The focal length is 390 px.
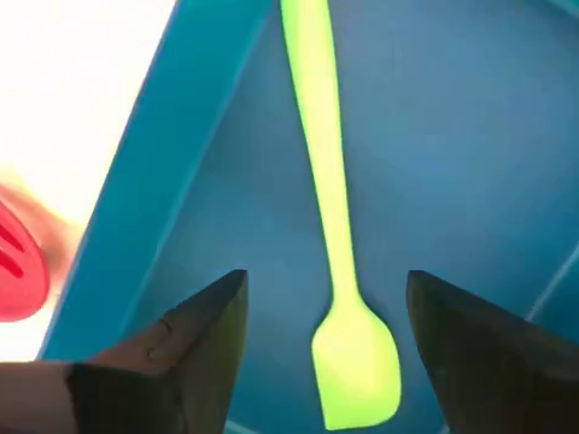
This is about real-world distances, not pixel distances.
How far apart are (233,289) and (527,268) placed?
143mm

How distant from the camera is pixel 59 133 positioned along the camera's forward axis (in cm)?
16.3

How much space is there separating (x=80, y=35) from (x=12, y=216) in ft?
0.26

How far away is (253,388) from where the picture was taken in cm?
18.9

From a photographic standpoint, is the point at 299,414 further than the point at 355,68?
Yes

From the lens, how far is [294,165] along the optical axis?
6.41 inches

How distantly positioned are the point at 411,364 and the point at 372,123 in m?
0.11

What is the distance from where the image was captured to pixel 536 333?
0.224 ft

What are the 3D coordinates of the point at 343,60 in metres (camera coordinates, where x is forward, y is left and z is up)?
(0.153, -0.021, 0.061)

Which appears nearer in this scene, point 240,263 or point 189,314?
point 189,314

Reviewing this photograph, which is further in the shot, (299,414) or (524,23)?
(299,414)

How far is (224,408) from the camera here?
0.08 m

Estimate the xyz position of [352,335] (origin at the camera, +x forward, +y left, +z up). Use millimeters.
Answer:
(175, -29, -54)

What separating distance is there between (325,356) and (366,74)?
12.4cm

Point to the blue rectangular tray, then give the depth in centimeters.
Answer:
(485, 144), 15.8 centimeters

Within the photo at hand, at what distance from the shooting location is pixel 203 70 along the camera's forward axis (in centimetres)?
12.9

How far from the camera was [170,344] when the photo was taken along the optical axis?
0.06 meters

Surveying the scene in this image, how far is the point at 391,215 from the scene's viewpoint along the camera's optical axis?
0.547 feet

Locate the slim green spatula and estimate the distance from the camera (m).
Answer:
(331,241), 0.167 m
